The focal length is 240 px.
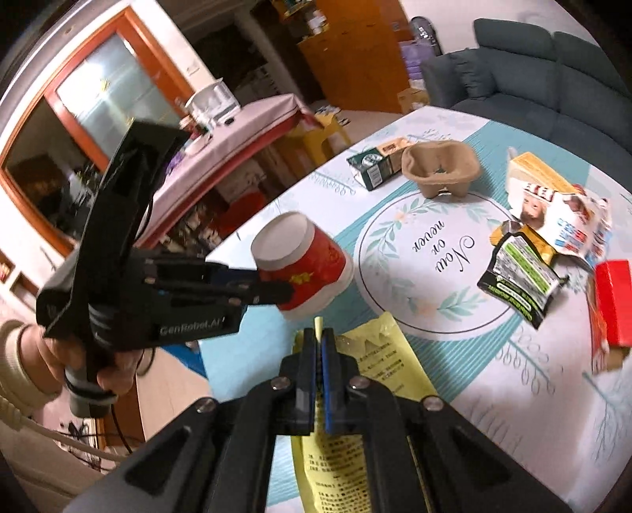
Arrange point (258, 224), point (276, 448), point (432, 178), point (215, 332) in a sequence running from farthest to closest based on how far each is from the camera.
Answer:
1. point (258, 224)
2. point (432, 178)
3. point (276, 448)
4. point (215, 332)

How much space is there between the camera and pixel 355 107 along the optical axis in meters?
2.275

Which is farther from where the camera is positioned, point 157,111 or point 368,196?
point 157,111

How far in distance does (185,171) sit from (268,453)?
0.985 metres

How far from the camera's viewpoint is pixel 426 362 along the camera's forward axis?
0.578 ft

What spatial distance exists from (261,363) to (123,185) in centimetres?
21.7

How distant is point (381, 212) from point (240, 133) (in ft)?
2.592

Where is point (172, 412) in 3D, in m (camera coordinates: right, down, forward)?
(-0.853, 0.827, 1.057)

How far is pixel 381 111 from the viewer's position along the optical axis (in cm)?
203.7

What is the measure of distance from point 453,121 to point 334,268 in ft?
1.405

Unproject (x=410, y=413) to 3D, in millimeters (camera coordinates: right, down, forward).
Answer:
(31, 48, 67)

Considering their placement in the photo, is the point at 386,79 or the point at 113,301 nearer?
the point at 113,301

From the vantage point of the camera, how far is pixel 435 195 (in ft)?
0.881

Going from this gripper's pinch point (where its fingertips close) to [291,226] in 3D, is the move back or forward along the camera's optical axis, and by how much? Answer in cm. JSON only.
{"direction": "forward", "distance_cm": 5.8}

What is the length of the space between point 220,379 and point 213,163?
846mm

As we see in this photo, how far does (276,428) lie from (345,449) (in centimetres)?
5.2

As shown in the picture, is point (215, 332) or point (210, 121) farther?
point (210, 121)

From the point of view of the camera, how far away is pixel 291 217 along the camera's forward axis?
0.194 m

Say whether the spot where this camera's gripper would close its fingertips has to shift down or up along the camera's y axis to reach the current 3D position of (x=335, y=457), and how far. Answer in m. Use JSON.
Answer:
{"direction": "down", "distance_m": 0.054}

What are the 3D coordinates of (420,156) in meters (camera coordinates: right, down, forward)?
(0.142, -0.158, 0.282)

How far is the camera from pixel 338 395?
7.7 centimetres

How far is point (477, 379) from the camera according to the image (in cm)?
14.7

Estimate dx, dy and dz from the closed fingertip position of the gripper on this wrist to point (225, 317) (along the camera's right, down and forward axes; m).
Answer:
(-0.051, -0.012, -0.003)

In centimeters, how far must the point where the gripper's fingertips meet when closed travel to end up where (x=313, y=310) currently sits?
8.0

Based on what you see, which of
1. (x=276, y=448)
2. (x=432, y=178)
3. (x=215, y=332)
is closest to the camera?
(x=215, y=332)

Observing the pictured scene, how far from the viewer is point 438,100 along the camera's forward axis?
0.937 m

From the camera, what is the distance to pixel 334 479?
8.7 centimetres
